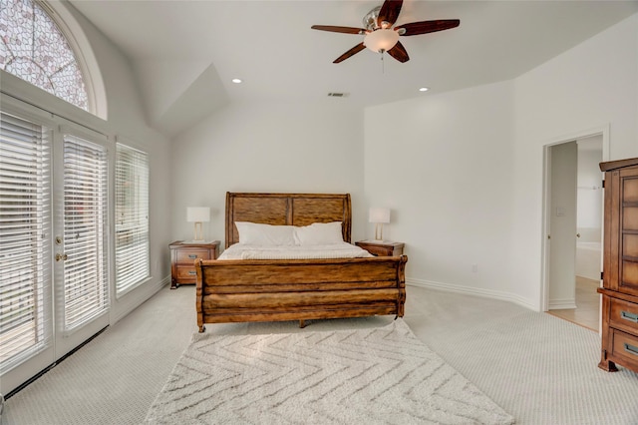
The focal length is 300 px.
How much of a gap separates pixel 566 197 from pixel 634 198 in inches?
75.8

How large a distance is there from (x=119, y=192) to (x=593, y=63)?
5048 millimetres

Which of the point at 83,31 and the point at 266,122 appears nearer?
the point at 83,31

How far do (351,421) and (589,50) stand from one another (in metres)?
3.94

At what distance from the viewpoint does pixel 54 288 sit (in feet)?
7.68

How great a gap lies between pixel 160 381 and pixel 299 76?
3568 millimetres

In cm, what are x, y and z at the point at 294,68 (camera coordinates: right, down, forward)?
(-30, -176, 371)

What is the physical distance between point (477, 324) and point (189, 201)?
436 centimetres

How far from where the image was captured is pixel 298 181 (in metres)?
5.13

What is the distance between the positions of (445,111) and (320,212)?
243cm

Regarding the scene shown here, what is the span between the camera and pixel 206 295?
288cm

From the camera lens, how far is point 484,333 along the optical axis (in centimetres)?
301

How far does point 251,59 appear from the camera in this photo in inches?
137

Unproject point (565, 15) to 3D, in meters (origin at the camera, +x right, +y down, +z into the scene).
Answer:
(2.13, -1.70, 2.62)

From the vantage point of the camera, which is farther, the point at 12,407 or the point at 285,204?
the point at 285,204

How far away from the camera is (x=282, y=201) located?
4969 millimetres

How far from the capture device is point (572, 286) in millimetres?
3830

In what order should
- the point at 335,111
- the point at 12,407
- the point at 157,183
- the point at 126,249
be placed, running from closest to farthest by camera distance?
1. the point at 12,407
2. the point at 126,249
3. the point at 157,183
4. the point at 335,111

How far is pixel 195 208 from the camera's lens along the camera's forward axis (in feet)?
14.9

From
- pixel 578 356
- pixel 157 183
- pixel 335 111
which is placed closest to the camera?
pixel 578 356

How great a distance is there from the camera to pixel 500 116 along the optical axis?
4.11 metres

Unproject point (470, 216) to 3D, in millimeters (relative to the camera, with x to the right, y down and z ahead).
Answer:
(2172, 65, 4375)
